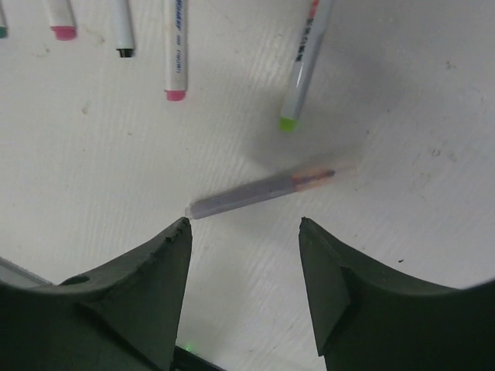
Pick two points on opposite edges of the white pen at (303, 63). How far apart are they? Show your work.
Physical size: about 1.1 cm
Endpoints: (295, 61), (314, 67)
Size in pixels = sqrt((314 - 295)^2 + (67 - 61)^2) = 20 px
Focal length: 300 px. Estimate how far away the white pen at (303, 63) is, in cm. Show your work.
Distance = focal length * physical size / size in pixels = 300 * 1.1 / 20 = 16.5 cm
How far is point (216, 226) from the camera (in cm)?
22.3
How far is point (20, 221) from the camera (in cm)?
26.8
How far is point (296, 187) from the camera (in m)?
0.194
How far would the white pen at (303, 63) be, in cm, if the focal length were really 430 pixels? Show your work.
Distance = focal length * physical size / size in pixels = 430 * 1.1 / 20 = 23.7 cm
